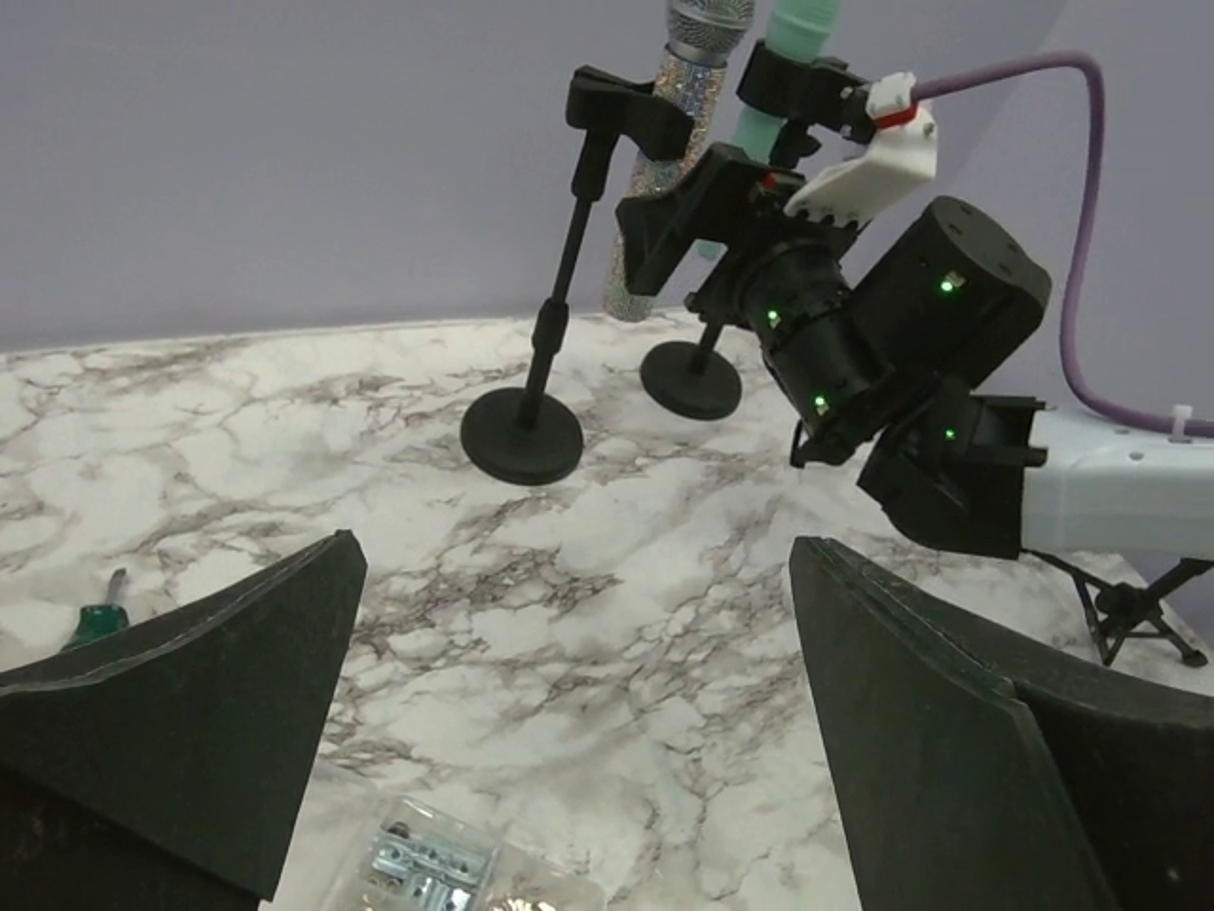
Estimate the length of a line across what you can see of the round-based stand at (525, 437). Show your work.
Real span ≈ 10.8 cm
Edge pixels: (461, 437), (583, 437)
Apparent span = 583 − 461 = 122 px
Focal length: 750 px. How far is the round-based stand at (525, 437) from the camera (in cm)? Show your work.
Depth = focal length × real span / apparent span = 750 × 10.8 / 122 = 66.4 cm
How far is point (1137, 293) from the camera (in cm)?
77.1
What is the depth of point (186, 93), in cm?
52.2
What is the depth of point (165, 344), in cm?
63.9
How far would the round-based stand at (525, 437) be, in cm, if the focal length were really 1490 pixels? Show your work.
Depth = focal length × real span / apparent span = 1490 × 10.8 / 122 = 131.9 cm
